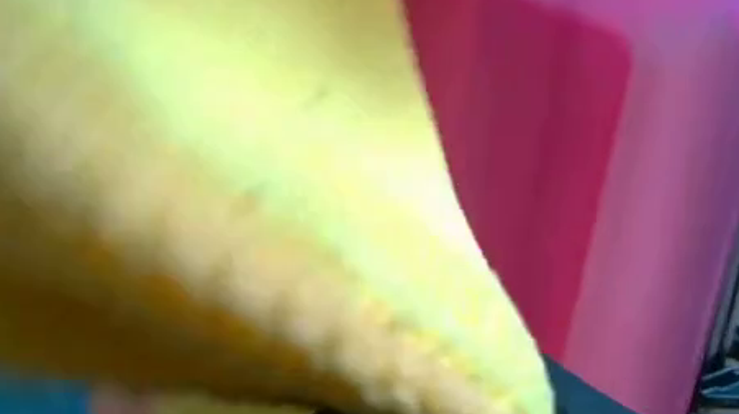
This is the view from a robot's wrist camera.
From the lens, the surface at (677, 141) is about 25.7 cm away.
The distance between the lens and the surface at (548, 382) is 6.7 cm.
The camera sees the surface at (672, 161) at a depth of 26.0 cm.
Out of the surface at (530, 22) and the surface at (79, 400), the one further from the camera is the surface at (530, 22).
